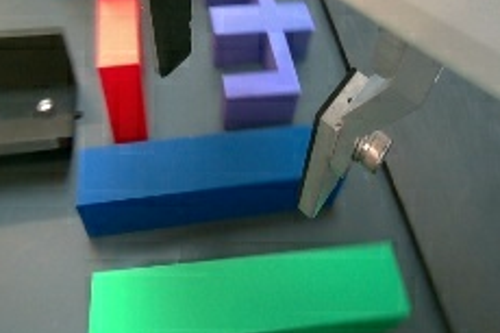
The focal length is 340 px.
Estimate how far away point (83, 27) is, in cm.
36.1
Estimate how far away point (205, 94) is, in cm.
33.1
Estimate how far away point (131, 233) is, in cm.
26.5
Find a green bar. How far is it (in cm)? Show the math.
Position in the image: (181, 312)
Opposite edges: (91, 322), (404, 285)
Size in the image = sqrt((404 - 91)**2 + (322 - 285)**2) = 315 px
Real size ~ 19.9 cm
Distance from the camera = focal length * real size / size in the image = 340 * 19.9 / 315 = 21.5 cm
